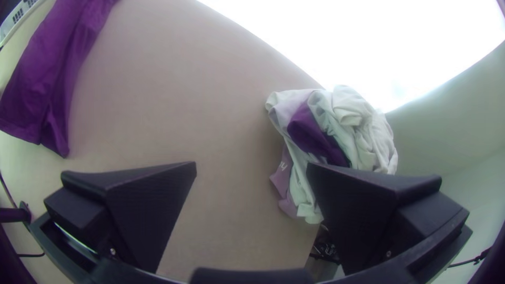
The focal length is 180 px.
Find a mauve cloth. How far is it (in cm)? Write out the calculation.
Location: (311, 139)
Edges: (303, 151), (326, 134)
Apparent size = sqrt((326 - 303)**2 + (151 - 134)**2) = 29 px
Actual size ~ 5.1 cm
Depth = focal length * actual size / apparent size = 180 * 5.1 / 29 = 31.7 cm
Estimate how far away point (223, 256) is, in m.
0.259
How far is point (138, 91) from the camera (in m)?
0.297
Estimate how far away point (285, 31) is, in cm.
66.2
